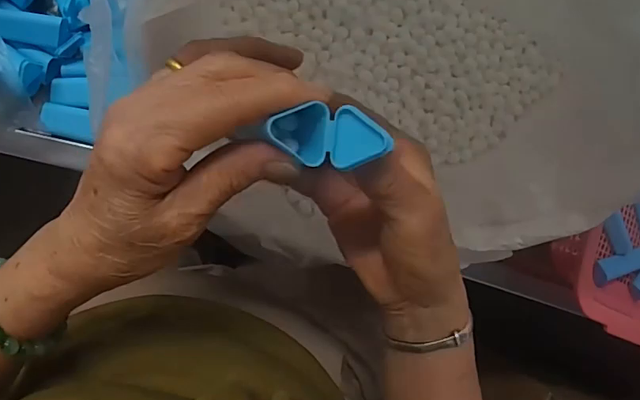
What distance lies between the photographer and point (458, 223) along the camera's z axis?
1.162 ft

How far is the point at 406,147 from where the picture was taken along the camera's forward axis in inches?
9.19

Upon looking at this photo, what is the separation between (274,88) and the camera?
0.604 ft

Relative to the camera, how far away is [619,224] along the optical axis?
444mm

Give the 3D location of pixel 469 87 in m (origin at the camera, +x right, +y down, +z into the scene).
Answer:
(0.118, -0.086, 0.358)

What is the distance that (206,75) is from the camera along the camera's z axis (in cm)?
18.4

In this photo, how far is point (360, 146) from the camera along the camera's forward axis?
0.184 m

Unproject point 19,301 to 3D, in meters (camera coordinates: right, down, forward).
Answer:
(-0.139, 0.046, 0.192)

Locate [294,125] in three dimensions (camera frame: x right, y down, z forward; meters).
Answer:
(-0.011, -0.033, 0.220)

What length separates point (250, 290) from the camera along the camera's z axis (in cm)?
40.1

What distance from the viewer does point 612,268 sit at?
0.433 m

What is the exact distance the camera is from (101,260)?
0.186m
